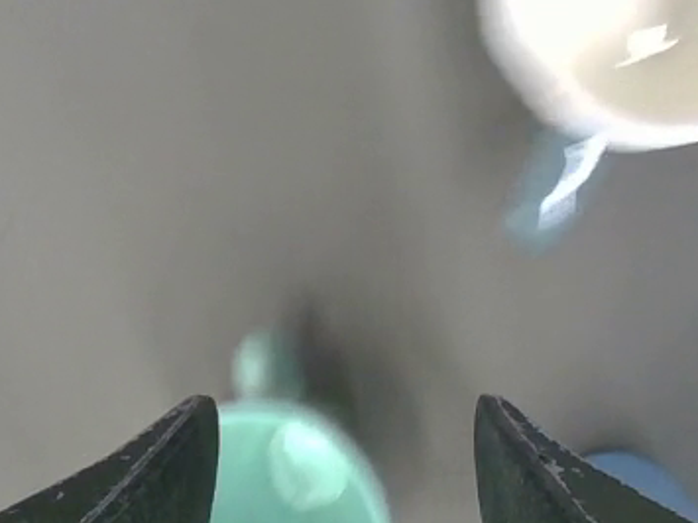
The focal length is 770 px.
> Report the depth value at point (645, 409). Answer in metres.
About 0.308 metres from the camera.
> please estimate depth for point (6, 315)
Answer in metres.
0.363 metres or so.
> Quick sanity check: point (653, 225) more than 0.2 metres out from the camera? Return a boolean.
True
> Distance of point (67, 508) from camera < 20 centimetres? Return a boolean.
True
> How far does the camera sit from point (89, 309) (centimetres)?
35.3 centimetres or so.
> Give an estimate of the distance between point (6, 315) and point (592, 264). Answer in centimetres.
~26.5 centimetres
